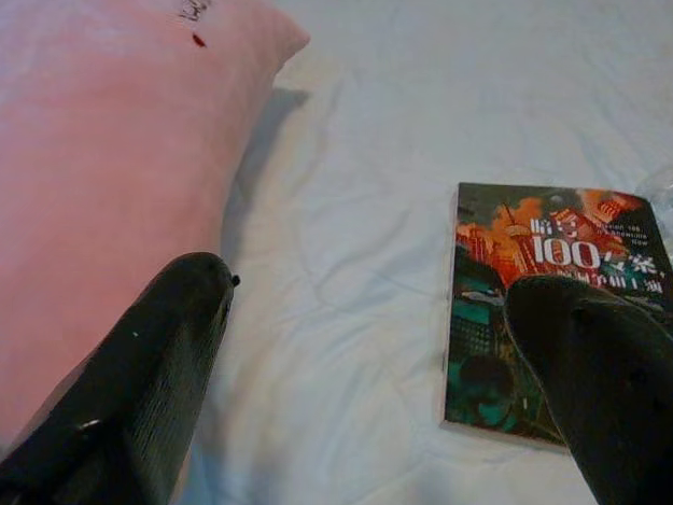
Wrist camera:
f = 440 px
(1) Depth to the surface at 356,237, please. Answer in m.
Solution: approx. 0.342 metres
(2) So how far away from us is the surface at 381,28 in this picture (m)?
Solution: approx. 0.638 metres
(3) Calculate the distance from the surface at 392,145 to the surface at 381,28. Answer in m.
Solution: approx. 0.306 metres
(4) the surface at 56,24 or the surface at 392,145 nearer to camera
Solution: the surface at 56,24
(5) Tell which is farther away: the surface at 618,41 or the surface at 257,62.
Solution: the surface at 618,41
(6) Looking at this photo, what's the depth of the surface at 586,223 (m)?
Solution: approx. 0.330 metres
